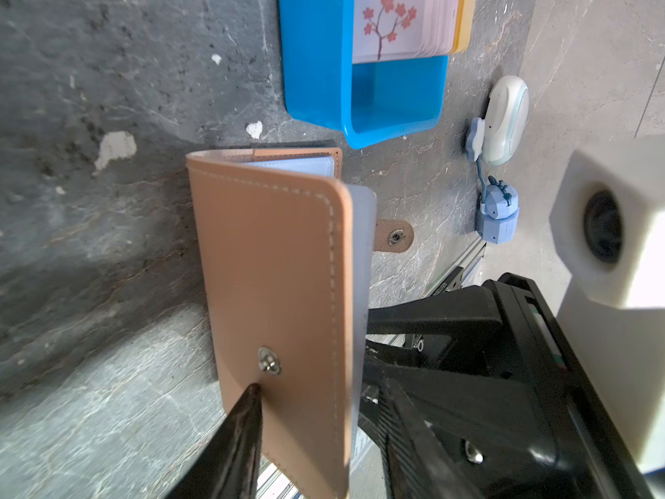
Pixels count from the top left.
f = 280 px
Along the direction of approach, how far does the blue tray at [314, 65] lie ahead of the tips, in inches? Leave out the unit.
2.2
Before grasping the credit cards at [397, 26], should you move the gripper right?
Yes
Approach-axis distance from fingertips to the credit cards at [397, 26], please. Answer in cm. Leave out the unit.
6.1
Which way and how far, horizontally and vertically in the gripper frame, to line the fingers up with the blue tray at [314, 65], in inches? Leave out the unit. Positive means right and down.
-0.1, -3.7
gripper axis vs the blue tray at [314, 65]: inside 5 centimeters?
No
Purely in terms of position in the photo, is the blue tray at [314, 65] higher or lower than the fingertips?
Higher
